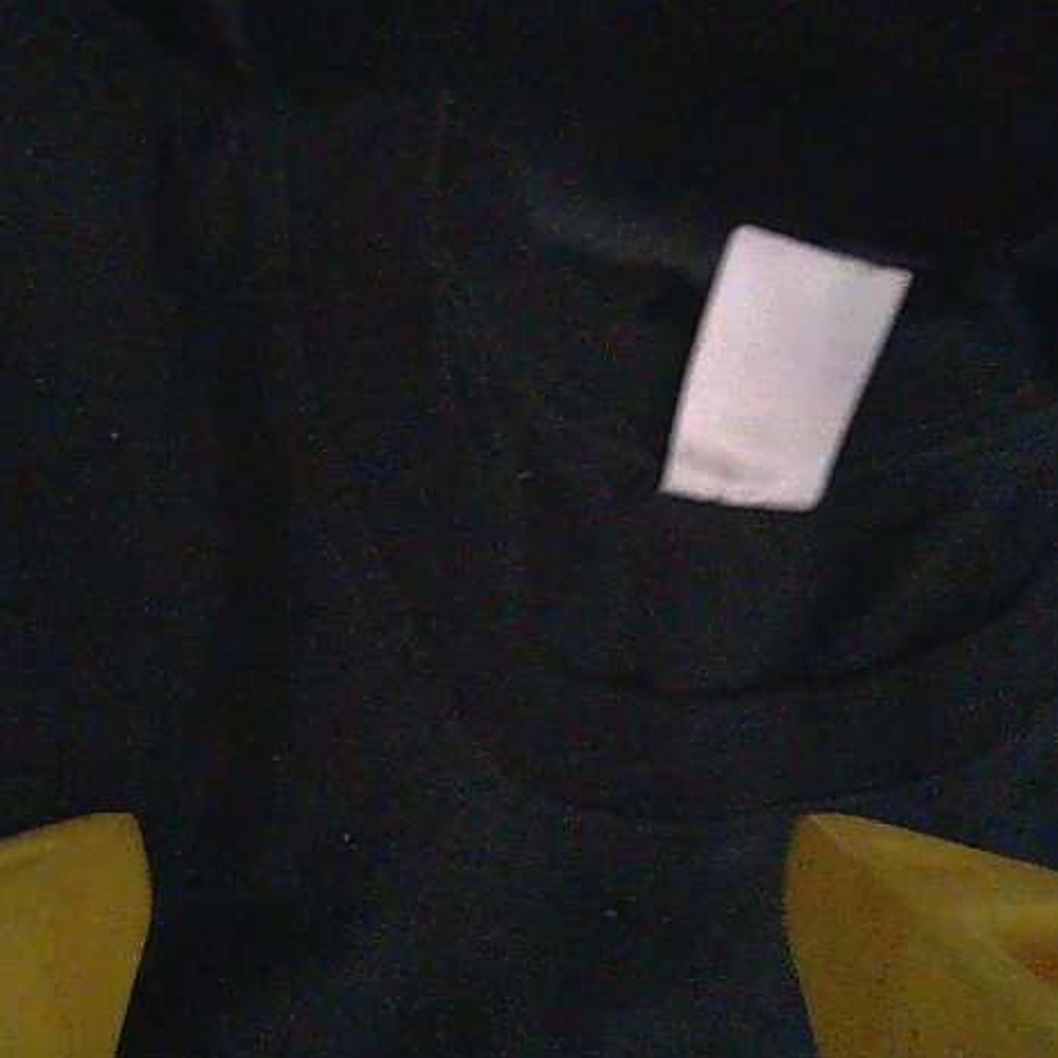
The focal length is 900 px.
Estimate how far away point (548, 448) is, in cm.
15.6
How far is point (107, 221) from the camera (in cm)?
13.0
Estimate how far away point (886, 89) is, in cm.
15.2
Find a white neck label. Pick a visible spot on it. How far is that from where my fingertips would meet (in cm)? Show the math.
Where the fingertips would meet: pixel (466, 864), depth: about 9.3 cm
White neck label: pixel (798, 321), depth: about 16.0 cm
Ahead = object depth - fingertip depth = 16.0 - 9.3 = 6.7 cm
Right of the fingertips: about 6.0 cm
Down from the fingertips: about -7.2 cm
Distance = sqrt(ahead^2 + right^2 + down^2) = sqrt(6.7^2 + 6.0^2 + (-7.2)^2) = 11.5 cm
